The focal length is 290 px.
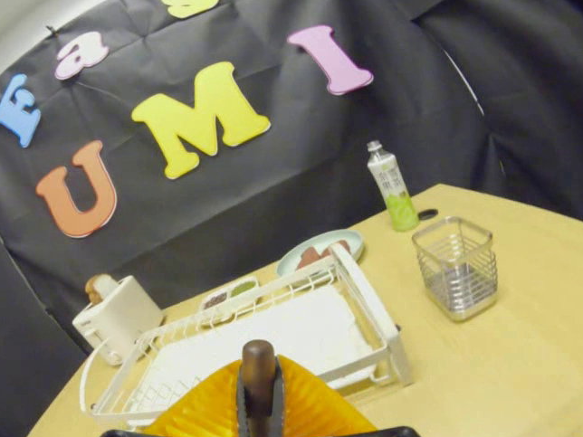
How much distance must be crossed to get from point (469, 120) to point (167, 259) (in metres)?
1.150

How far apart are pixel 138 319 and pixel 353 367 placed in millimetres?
519

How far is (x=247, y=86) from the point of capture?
797 mm

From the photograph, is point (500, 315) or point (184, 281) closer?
point (500, 315)

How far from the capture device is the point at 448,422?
0.492 feet

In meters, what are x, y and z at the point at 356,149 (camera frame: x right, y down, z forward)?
(0.198, -0.240, 0.846)

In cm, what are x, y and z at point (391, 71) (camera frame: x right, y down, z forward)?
(34.0, -56.2, 80.0)

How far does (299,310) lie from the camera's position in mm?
451

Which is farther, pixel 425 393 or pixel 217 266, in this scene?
pixel 217 266

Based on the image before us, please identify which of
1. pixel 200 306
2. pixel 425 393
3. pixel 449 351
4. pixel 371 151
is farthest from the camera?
pixel 200 306

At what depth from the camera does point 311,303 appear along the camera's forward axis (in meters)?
0.459

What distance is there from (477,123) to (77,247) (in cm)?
146.6

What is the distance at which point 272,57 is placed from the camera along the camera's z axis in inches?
31.00

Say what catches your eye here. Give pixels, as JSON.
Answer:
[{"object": "round pale bowl", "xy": [320, 251]}, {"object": "wooden table", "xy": [515, 382]}, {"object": "small rectangular dish", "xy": [230, 291]}, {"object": "spoon", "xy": [258, 364]}]

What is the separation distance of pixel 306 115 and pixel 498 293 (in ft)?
2.394

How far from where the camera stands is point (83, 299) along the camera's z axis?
0.800 metres

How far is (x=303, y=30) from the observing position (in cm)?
76.5

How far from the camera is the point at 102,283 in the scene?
547 mm
